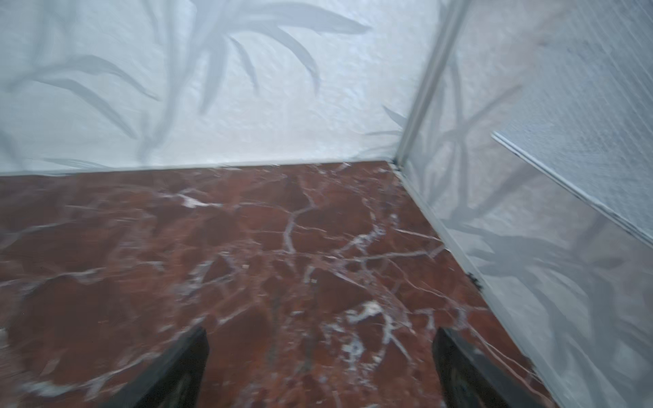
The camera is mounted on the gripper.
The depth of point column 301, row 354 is 10.6 in.
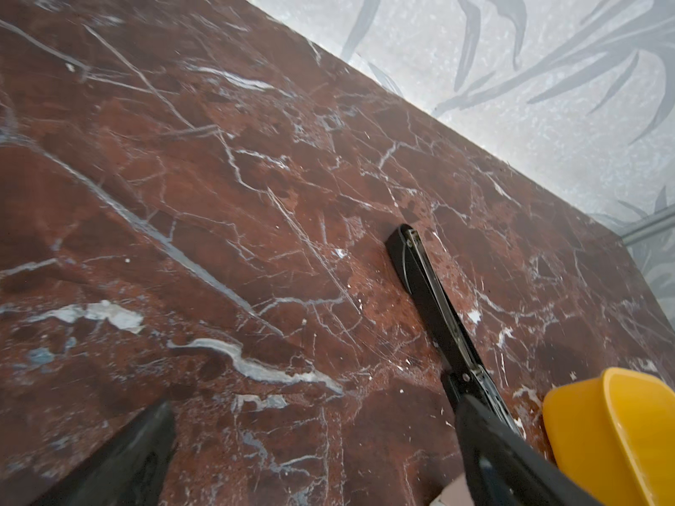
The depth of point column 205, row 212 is 8.9 in.
